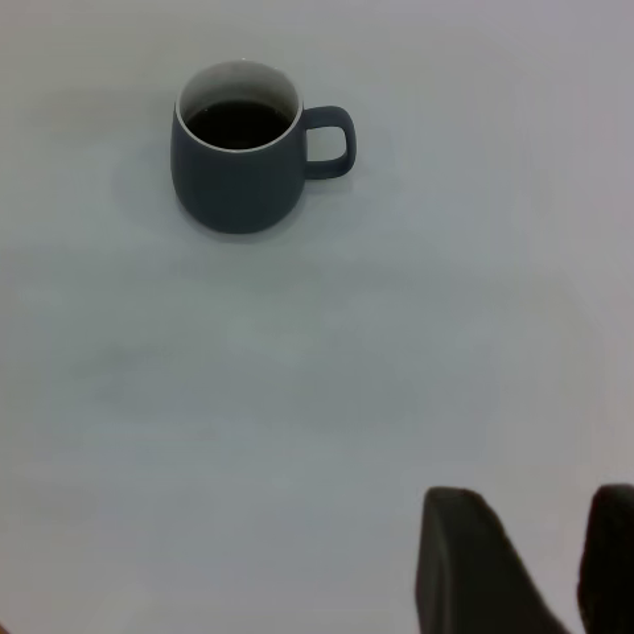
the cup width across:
106 millimeters
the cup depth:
516 millimeters
